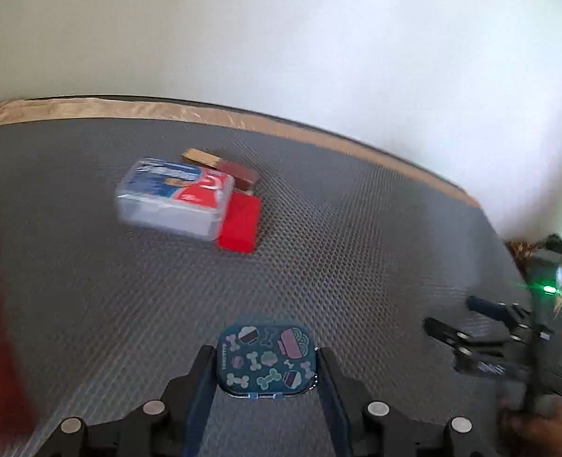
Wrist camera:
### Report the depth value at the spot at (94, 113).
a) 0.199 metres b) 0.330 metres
b

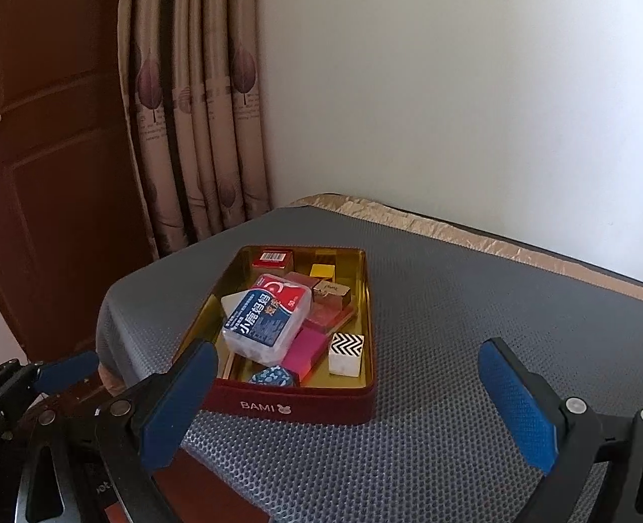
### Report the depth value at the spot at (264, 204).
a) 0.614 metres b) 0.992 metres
b

